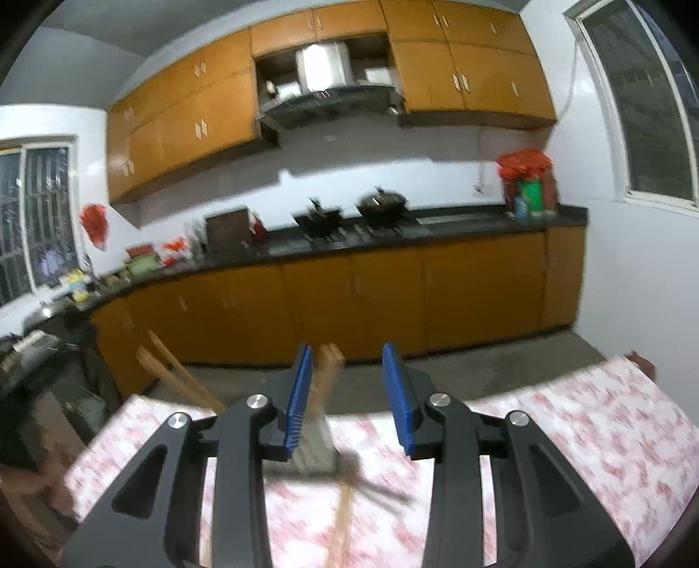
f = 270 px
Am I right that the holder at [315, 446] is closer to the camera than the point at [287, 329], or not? Yes.
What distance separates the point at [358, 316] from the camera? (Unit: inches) Approximately 57.7 in.
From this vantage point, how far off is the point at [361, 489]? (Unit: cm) Approximately 28.6 cm.
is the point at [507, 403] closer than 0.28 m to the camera No.
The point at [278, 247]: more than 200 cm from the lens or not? No.
